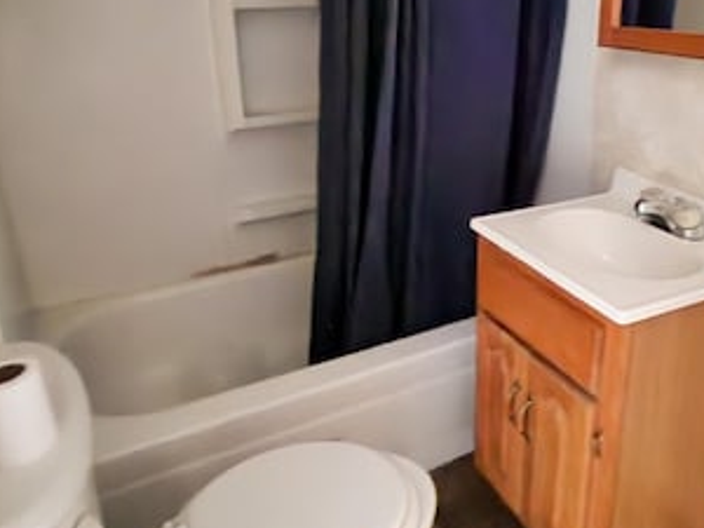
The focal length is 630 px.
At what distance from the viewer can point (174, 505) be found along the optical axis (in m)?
1.45

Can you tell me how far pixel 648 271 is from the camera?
133 centimetres

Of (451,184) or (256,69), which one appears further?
(256,69)

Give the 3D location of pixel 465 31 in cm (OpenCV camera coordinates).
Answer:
(29, -59, 149)

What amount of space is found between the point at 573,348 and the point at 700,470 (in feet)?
1.44

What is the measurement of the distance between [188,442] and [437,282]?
0.74 metres

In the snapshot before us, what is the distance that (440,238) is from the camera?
1715 millimetres

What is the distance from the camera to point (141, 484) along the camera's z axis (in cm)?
140

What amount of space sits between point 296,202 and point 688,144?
4.16 feet

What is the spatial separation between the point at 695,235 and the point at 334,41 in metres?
0.95

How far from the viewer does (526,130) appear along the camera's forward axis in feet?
5.67

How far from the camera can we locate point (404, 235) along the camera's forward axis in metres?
1.68

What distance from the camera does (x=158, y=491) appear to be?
55.9 inches

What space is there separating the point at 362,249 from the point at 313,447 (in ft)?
1.75

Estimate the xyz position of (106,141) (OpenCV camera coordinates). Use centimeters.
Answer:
(-69, -37, 190)

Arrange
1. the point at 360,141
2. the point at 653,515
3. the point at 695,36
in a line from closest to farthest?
the point at 695,36
the point at 653,515
the point at 360,141

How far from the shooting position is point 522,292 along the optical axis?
1335mm

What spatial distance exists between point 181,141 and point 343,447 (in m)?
1.12

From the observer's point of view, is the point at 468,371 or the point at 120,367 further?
the point at 120,367

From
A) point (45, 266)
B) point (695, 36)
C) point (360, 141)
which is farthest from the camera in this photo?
point (45, 266)

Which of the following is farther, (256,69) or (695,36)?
(256,69)

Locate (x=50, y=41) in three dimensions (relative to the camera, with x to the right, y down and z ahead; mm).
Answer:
(-794, -613, 1747)

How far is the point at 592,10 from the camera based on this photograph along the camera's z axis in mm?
1494
